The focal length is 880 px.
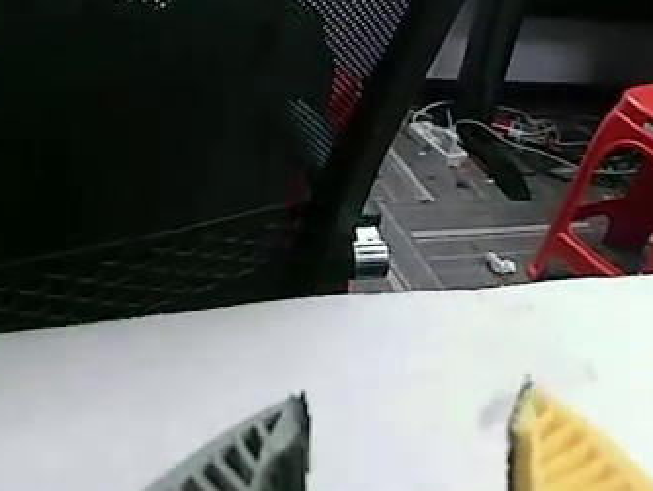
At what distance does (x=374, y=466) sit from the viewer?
0.32 metres

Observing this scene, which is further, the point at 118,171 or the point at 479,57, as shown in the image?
the point at 479,57

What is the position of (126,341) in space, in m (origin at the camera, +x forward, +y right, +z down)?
(0.354, -0.079, 0.038)

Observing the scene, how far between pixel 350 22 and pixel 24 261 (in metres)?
0.24

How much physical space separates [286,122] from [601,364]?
0.770ft

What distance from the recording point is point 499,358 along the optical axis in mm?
388

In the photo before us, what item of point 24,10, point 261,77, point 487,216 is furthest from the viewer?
point 487,216

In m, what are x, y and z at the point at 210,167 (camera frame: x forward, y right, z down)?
(0.532, -0.069, -0.047)

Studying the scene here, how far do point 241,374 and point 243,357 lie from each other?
0.41 inches

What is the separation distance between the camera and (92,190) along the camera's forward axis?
0.51 m

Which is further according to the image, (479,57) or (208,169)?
(479,57)

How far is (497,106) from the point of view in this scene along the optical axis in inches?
88.90

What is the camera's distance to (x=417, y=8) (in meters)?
0.47

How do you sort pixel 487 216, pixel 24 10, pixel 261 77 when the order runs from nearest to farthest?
pixel 24 10, pixel 261 77, pixel 487 216

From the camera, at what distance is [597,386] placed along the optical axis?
15.19 inches

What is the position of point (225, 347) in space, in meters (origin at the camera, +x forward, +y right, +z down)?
(0.360, -0.041, 0.041)

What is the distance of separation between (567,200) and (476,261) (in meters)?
0.22

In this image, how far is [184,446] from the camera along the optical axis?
12.33 inches

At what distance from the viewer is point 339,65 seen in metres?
0.50

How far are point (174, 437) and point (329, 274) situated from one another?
337 millimetres

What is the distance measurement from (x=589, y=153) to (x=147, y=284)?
4.090 ft

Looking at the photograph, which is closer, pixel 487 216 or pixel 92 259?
pixel 92 259

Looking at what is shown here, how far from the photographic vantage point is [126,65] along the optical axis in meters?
0.44
